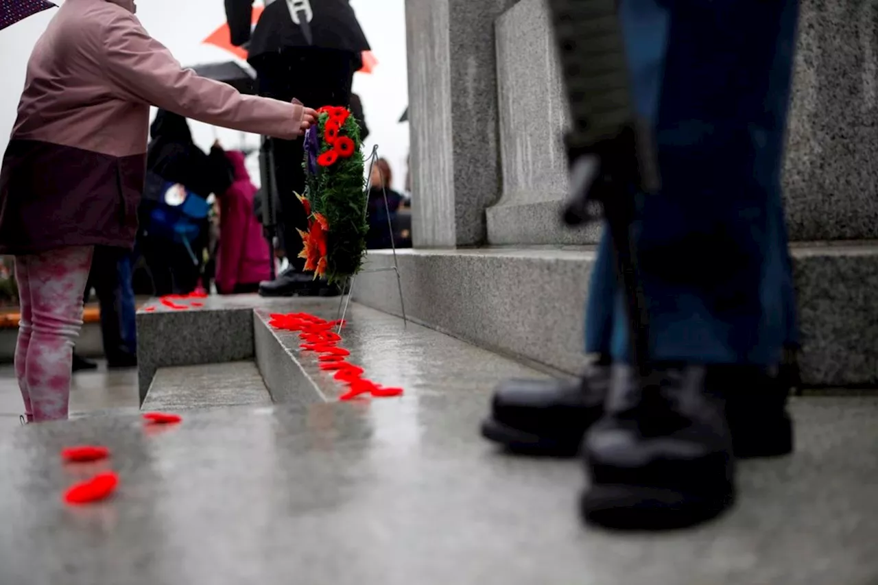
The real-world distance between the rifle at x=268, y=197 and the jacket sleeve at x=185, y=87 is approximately 5.6 feet.
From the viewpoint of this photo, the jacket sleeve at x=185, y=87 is 9.8 feet away.
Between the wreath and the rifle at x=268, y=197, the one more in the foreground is the wreath.
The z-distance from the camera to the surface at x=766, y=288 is 6.3 feet.
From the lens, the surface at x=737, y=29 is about 6.3 feet away.
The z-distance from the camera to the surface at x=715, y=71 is 6.3 feet.
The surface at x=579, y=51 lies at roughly 5.8 feet from the camera.
